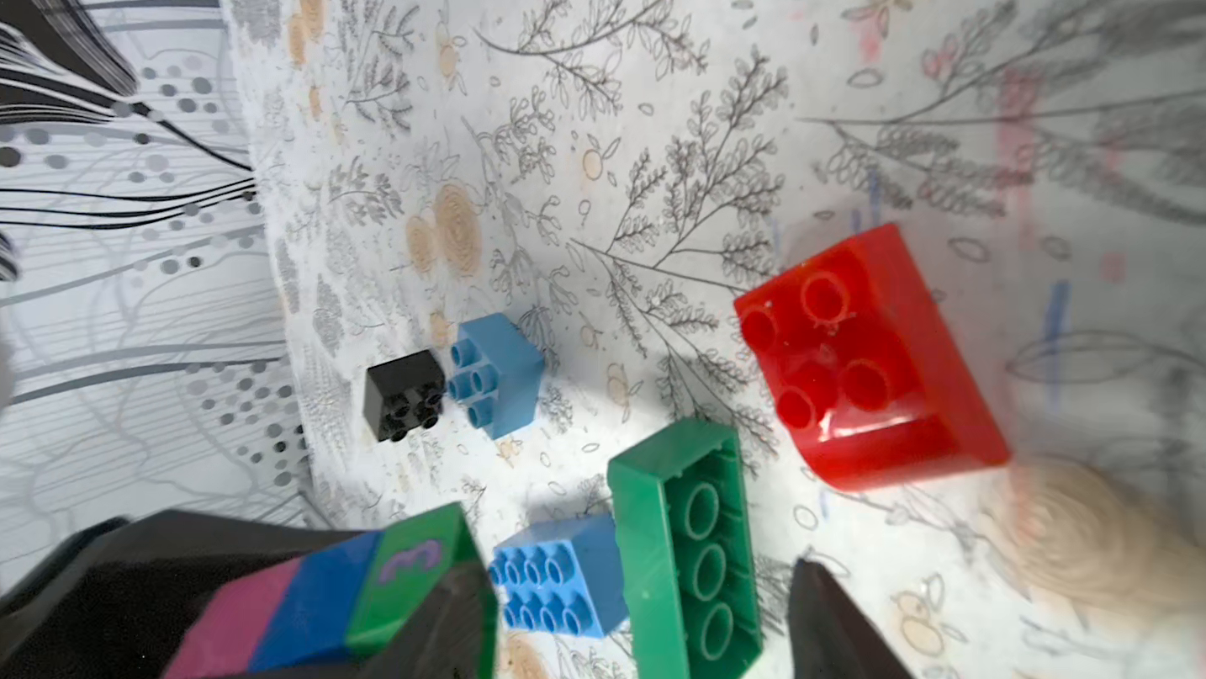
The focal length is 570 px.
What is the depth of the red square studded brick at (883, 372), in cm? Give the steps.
Actual size ~ 3.5 cm
Opposite edges: (782, 424), (952, 337)
Size in the image = sqrt((952 - 782)**2 + (424 - 337)**2) = 191 px
Depth = focal length * actual size / size in the image = 570 * 3.5 / 191 = 10.4 cm
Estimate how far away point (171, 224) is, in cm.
50.2
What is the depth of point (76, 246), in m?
0.46
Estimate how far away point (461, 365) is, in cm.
21.5
